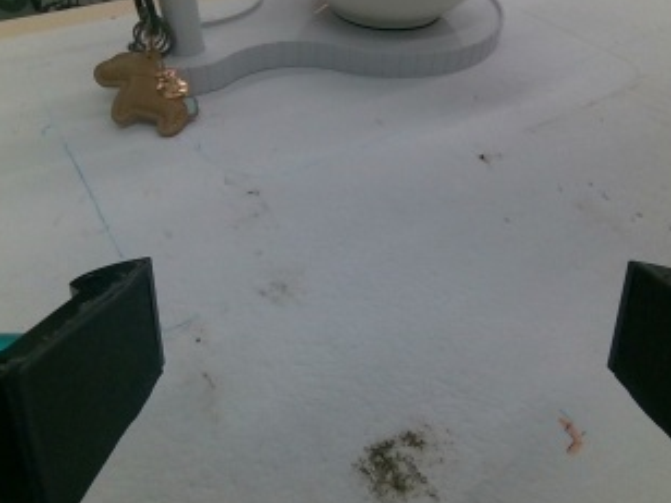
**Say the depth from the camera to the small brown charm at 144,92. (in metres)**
0.239 m

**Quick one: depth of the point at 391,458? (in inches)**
5.4 in

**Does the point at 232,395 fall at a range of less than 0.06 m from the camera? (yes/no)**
no

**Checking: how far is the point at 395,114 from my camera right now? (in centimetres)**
25.8 cm

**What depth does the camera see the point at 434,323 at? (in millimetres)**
170 mm

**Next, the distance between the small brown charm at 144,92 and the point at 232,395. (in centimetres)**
16.7 cm

